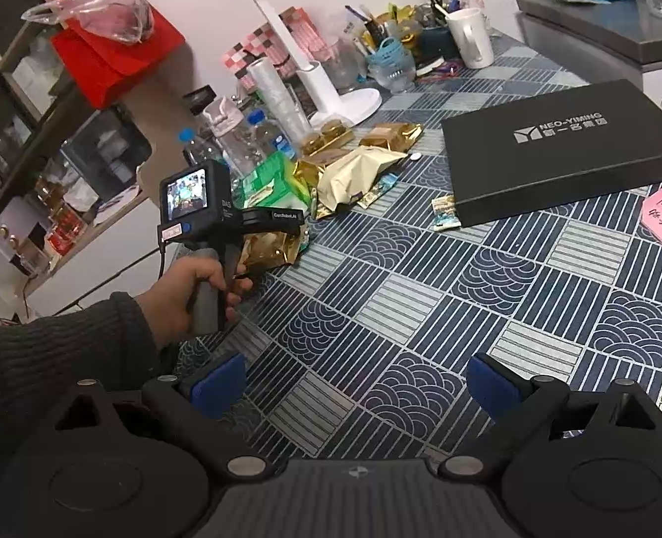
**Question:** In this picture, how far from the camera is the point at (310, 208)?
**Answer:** about 56.4 centimeters

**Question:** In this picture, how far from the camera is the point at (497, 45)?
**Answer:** about 69.7 centimeters

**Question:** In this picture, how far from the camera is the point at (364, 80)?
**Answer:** about 86.6 centimeters

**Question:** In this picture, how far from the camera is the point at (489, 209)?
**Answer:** about 37.8 centimeters

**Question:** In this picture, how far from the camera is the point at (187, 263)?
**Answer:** about 36.1 centimeters

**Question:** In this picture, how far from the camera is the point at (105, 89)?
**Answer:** about 65.2 centimeters

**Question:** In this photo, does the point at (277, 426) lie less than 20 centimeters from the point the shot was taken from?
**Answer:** no

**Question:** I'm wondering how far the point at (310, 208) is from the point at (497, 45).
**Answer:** about 62.2 centimeters

